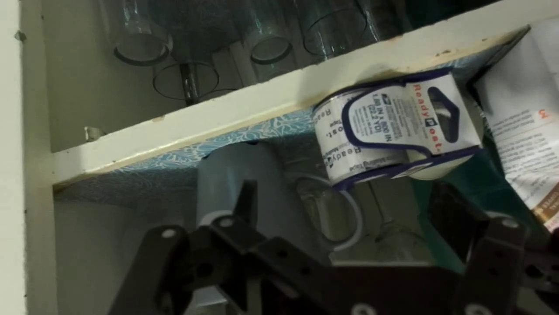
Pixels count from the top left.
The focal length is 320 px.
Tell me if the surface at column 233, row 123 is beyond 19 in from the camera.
No.

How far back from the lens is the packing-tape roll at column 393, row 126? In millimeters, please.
The z-distance from the camera to the packing-tape roll at column 393, row 126 is 177 mm.

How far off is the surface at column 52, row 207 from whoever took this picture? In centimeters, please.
The surface at column 52, row 207 lies at roughly 20.5 cm from the camera.

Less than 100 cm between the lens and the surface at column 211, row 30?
Yes.

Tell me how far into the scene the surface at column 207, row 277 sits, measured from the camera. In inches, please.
The surface at column 207, row 277 is at a depth of 4.5 in.

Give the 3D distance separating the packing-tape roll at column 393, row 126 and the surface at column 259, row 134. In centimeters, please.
As the crow flies, the packing-tape roll at column 393, row 126 to the surface at column 259, row 134 is 9.0 cm.

